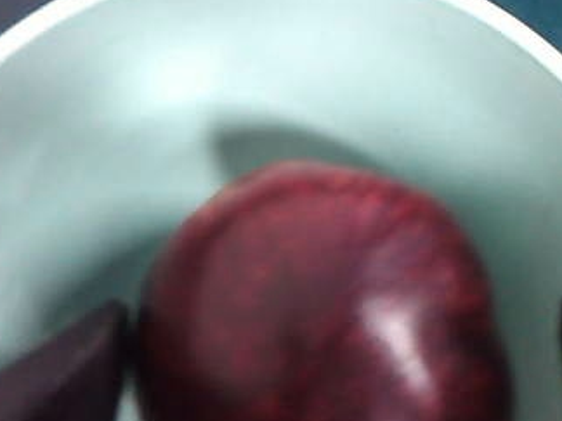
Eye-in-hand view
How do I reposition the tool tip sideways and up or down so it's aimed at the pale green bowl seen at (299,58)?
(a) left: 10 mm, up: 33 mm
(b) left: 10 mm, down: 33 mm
a
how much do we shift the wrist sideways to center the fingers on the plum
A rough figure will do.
left: 4 mm
